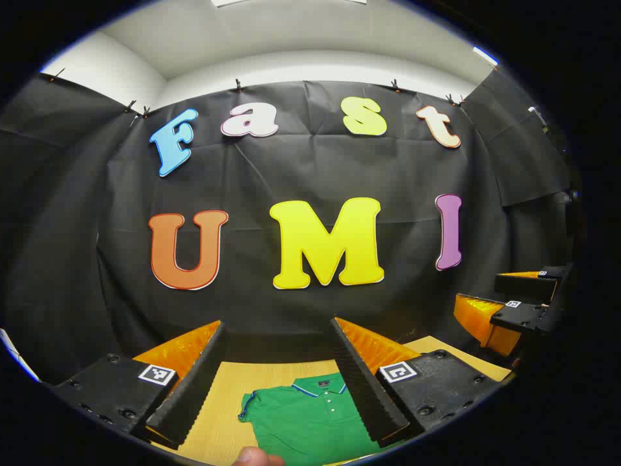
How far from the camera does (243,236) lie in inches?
23.05

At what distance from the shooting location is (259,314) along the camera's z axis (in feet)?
1.802

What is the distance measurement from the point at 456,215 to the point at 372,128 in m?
0.473

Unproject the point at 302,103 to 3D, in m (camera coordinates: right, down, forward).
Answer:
(-0.010, -0.588, 0.681)

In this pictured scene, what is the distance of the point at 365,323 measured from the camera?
584mm

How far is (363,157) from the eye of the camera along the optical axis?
663 mm

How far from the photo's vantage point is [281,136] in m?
0.653

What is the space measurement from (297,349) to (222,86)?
132.3 centimetres

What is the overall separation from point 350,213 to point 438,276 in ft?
1.243

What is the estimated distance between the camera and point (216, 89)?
0.711 m

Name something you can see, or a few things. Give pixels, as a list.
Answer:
- green shirt (308, 418)
- desk (220, 413)

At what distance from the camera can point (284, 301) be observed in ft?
1.849

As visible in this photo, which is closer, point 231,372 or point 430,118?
point 231,372

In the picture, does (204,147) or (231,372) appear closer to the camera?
(231,372)

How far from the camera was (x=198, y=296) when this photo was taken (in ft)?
1.758

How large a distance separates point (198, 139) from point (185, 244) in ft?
1.526

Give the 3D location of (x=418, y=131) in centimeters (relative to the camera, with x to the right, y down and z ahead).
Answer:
(46.2, -46.9, 67.6)
